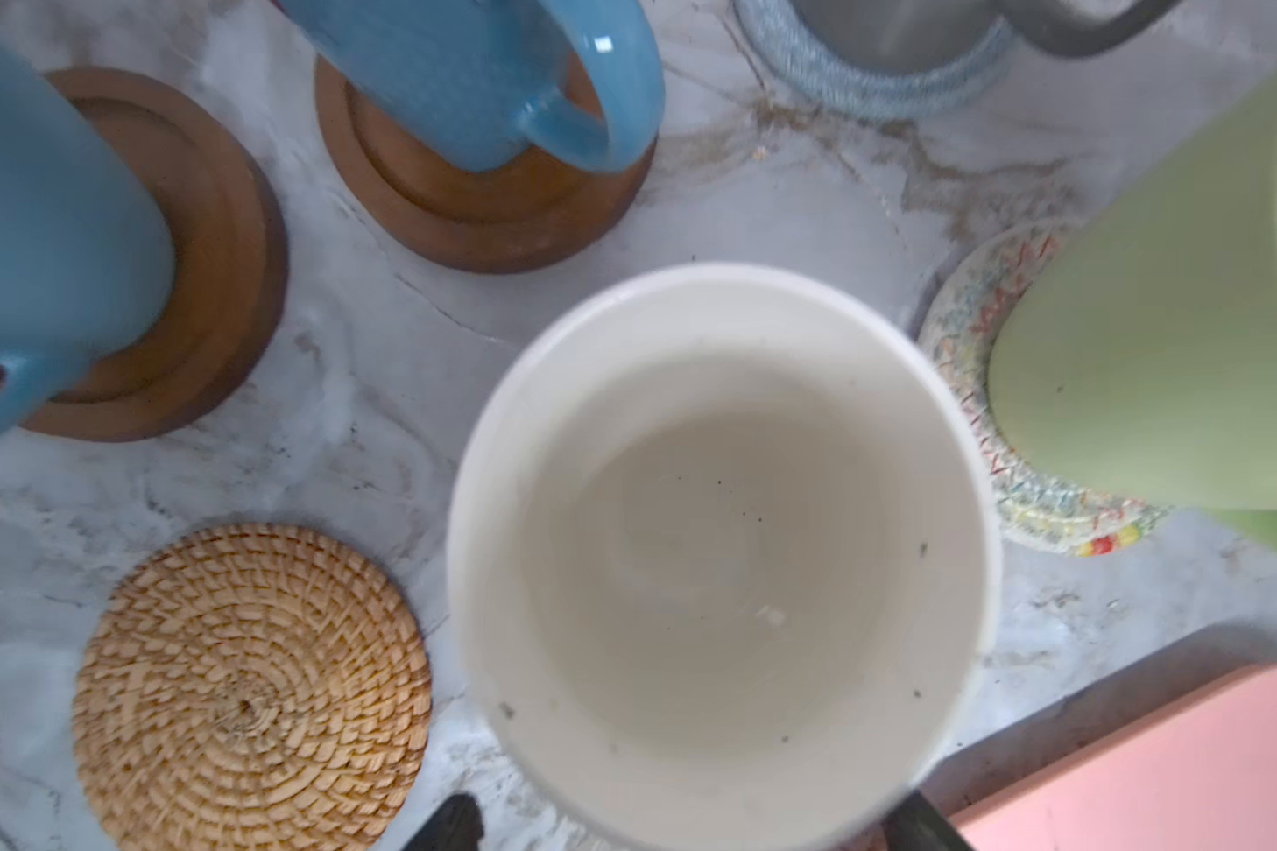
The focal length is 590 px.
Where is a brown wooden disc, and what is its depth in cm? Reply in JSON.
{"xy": [486, 196], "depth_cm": 17.6}
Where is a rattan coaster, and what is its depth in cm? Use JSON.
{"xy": [250, 714], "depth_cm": 16.9}
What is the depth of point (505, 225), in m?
0.175
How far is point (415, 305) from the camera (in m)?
0.183
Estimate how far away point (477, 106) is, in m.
0.139
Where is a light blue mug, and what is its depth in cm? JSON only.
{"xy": [432, 40], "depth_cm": 11.6}
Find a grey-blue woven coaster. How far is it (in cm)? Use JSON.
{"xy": [850, 87], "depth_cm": 18.8}
